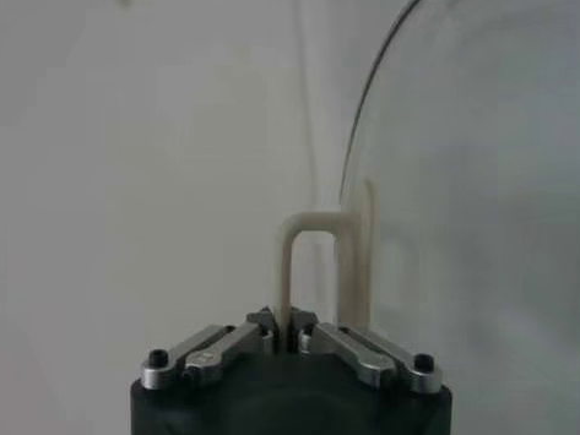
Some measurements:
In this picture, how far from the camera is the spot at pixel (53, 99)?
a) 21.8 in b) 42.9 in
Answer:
a
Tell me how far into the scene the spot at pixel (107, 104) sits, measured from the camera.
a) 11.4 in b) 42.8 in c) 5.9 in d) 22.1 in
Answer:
d
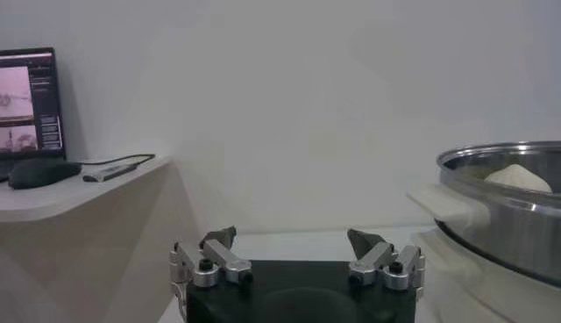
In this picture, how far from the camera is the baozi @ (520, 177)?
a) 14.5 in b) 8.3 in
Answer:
a
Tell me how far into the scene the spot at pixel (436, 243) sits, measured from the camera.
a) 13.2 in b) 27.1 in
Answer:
a
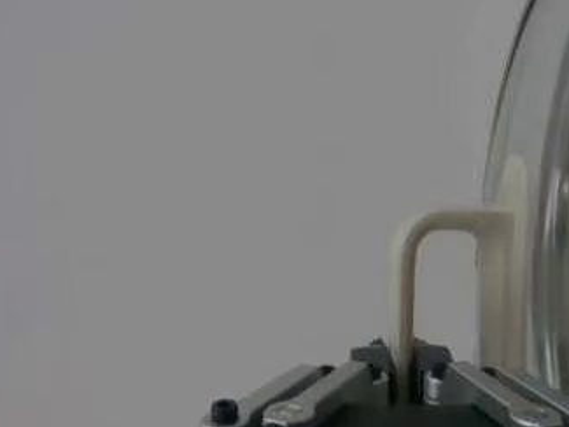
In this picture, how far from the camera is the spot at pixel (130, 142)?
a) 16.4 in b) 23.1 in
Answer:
b
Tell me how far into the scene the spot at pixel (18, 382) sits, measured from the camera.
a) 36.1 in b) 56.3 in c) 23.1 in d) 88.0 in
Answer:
c
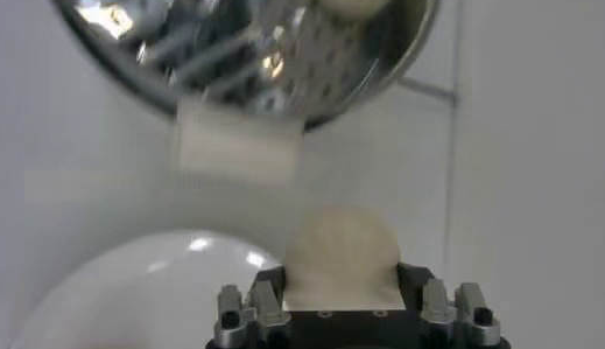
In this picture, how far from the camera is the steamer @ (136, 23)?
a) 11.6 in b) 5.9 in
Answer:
a
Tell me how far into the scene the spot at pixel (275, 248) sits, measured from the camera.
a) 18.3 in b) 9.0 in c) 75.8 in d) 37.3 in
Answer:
a
